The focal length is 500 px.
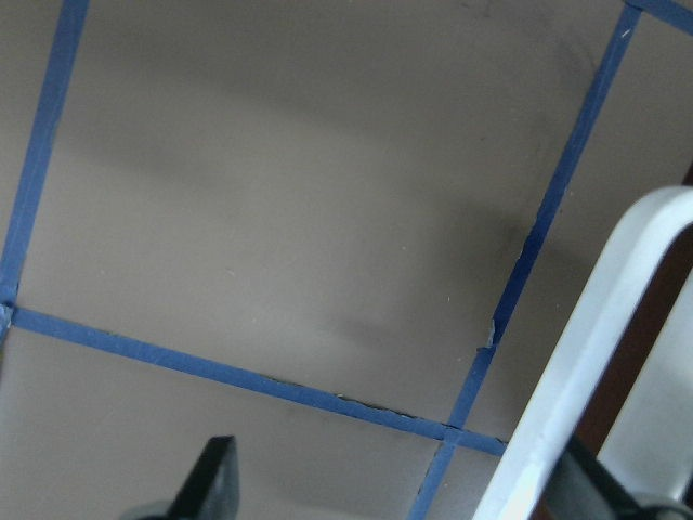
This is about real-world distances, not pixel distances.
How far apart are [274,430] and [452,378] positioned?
101 mm

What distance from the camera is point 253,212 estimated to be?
0.798 feet

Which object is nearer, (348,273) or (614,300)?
(614,300)

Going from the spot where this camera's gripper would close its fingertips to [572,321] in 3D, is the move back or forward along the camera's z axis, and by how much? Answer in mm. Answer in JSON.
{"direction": "back", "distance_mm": 29}

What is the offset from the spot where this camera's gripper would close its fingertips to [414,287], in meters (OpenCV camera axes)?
(0.021, -0.044, 0.103)

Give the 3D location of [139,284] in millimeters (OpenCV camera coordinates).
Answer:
(-104, 13, 244)

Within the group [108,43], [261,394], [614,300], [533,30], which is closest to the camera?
[614,300]

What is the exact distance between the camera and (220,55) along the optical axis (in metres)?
0.226

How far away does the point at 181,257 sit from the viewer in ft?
0.799

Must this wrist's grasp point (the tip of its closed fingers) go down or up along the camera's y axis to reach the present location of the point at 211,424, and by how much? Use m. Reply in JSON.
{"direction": "down", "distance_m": 0.029}

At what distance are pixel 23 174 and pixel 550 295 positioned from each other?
0.882 feet

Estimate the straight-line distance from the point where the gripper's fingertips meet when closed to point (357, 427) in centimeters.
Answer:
12.3

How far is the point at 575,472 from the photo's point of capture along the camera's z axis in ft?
0.407

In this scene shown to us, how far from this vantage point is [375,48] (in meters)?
0.234

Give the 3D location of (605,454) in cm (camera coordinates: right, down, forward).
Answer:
(7.7, 6.0, 15.2)

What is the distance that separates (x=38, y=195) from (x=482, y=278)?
22.0 centimetres

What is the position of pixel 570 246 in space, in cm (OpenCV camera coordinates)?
(11.7, -0.6, 26.9)

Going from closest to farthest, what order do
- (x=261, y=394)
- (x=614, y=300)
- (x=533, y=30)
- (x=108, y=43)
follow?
1. (x=614, y=300)
2. (x=108, y=43)
3. (x=533, y=30)
4. (x=261, y=394)

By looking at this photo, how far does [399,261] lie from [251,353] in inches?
3.54

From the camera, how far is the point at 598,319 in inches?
4.73

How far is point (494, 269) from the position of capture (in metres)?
0.266

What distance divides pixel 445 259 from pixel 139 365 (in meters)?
0.166

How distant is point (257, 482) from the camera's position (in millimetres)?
277

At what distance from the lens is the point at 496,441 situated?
291 millimetres

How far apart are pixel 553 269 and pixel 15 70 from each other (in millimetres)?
276

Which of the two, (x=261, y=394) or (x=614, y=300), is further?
(x=261, y=394)
